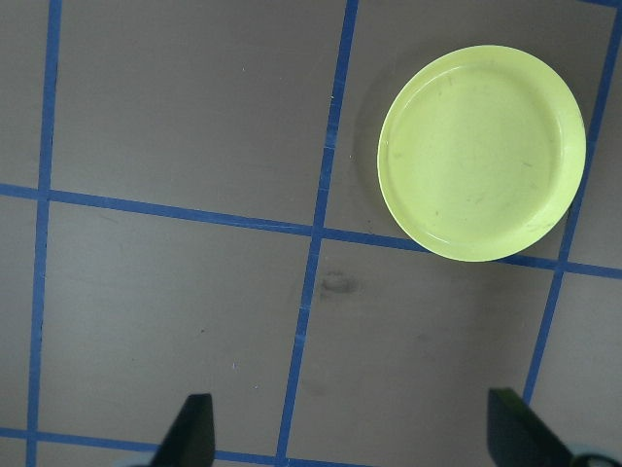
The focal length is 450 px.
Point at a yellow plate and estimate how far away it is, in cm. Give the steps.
Position in the image: (482, 143)
Edges: (481, 46), (481, 260)
Size in the image = 260 − 46 = 214 px
Actual size ≈ 18.6 cm
Distance = focal length × actual size ÷ size in the image = 450 × 18.6 ÷ 214 = 39.1 cm
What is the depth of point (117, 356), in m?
0.426
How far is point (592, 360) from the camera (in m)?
0.452
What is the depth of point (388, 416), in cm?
45.2
